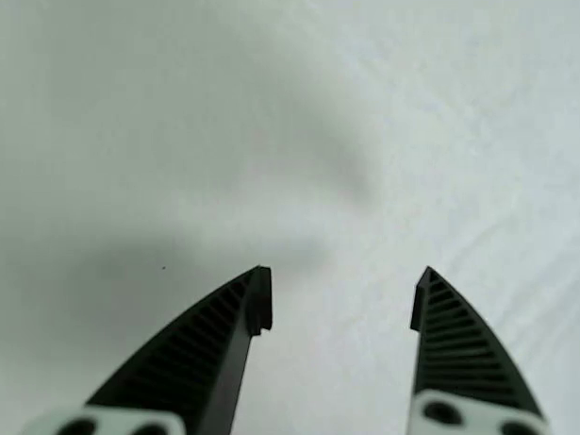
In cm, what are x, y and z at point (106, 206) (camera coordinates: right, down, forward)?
(-7.0, -0.4, 16.2)

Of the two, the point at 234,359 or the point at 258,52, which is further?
the point at 258,52

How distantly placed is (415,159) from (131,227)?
0.11 m

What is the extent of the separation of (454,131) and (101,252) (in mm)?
138

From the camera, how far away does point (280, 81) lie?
0.15m

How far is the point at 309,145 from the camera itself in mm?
154

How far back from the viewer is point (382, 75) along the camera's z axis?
0.491ft

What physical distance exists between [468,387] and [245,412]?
0.11 metres

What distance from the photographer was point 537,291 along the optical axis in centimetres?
15.6

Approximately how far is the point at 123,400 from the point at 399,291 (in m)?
0.11

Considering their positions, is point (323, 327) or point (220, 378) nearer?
point (220, 378)

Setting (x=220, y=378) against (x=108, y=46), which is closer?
(x=220, y=378)

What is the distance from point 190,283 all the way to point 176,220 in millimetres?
25

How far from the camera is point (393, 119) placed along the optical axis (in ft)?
0.50

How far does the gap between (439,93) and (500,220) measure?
0.164 feet

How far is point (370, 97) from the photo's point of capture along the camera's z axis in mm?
151

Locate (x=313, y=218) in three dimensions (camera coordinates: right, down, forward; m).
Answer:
(0.009, 0.000, 0.158)

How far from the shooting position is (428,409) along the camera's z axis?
7.4 centimetres

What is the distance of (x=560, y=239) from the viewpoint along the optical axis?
153 mm

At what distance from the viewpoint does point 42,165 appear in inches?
6.35

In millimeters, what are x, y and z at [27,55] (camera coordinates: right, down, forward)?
(-95, -59, 156)
